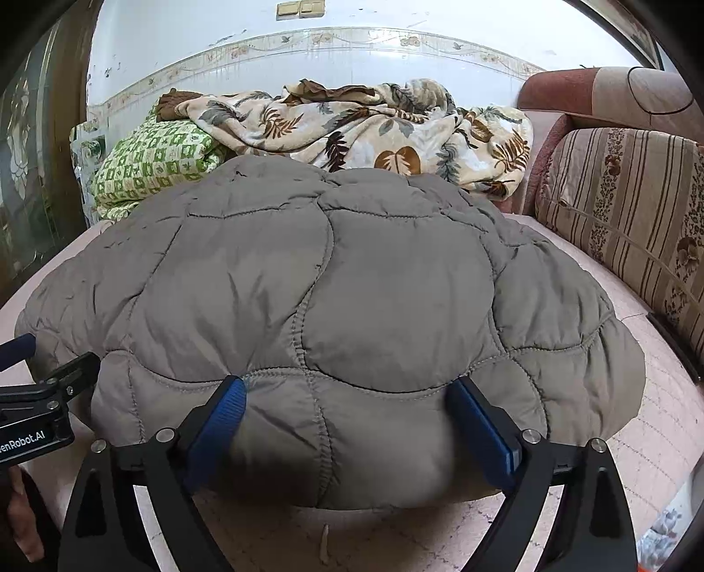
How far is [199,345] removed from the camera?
0.096 m

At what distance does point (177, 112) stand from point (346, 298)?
83.0cm

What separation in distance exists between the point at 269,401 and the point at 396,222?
110mm

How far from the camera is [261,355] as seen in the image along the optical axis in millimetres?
96

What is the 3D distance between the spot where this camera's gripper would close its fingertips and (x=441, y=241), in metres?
0.086

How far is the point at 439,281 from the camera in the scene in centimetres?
11.7

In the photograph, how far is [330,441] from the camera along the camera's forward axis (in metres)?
0.085

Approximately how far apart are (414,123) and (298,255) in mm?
649

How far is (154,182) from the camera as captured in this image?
1.731ft

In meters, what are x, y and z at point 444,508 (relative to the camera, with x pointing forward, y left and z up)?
(0.105, -0.051, -0.107)

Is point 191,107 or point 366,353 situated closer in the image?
point 366,353

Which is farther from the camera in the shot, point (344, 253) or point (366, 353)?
point (344, 253)

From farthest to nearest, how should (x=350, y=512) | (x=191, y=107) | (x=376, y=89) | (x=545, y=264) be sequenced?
(x=376, y=89), (x=191, y=107), (x=545, y=264), (x=350, y=512)

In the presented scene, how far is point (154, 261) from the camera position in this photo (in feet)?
0.395

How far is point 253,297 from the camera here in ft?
0.351

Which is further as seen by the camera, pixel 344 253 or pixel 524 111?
pixel 524 111

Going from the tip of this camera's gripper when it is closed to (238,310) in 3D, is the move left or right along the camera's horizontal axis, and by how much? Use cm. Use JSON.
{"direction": "left", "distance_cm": 4.5}

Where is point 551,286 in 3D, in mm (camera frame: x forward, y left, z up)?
(126, -120, 10)

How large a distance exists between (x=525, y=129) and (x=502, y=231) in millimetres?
663

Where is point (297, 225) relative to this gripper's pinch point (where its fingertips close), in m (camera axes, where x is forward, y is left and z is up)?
(0.007, 0.027, 0.077)

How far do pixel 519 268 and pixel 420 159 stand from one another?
1.654ft

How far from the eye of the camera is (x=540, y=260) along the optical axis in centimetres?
14.7

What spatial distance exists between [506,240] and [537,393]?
0.115 meters

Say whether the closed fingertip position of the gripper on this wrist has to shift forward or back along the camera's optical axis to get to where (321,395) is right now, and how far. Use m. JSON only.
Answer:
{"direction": "back", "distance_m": 0.039}

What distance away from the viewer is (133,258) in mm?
125

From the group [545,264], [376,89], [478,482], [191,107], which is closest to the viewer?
[478,482]

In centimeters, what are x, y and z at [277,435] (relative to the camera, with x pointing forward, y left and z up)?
(8.6, 2.5, -4.7)
